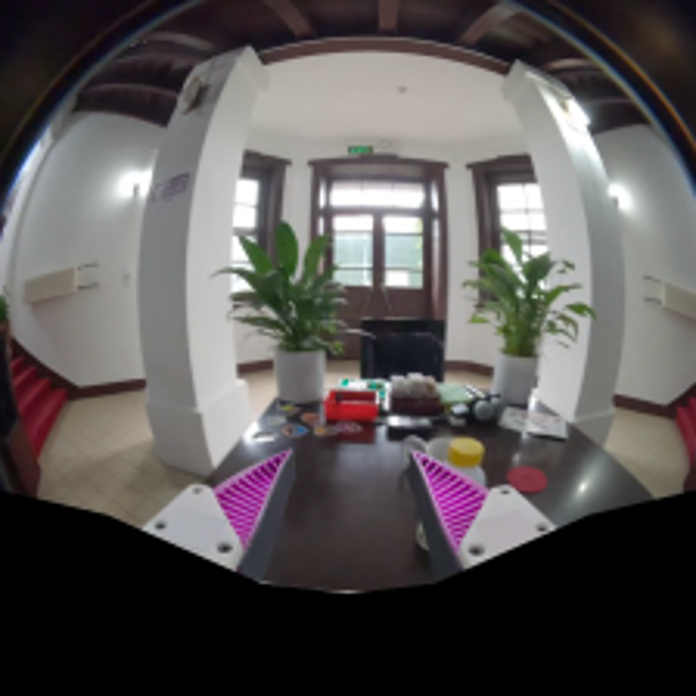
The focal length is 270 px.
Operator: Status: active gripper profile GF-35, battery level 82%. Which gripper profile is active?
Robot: The active gripper profile is GF-35.
Operator: how far the door seen at column 383, row 243 from the dark table seen at column 343, row 483
In centimetres, please. Reply in plain English.
Robot: The direct distance between the door seen at column 383, row 243 and the dark table seen at column 343, row 483 works out to 363.7cm.
Operator: Next, the distance between the spot seen at column 476, row 408 and point column 489, row 181. In centimetres, please. Reply in plain English.
Robot: Going straight from the spot seen at column 476, row 408 to point column 489, row 181 covers 374.1cm.
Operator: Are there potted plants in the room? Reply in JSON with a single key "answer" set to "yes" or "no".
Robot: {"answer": "yes"}
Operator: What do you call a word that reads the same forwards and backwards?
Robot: A palindrome
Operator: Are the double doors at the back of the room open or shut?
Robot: They look shut
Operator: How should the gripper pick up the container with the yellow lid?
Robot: Grip it gently around its body and keep it upright while lifting.
Operator: Can you estimate how far point column 424, row 306 is from point column 520, row 386 (centimetres)? Reply in plain English.
Robot: Point column 424, row 306 lies at a distance from point column 520, row 386 of about 312.4cm.
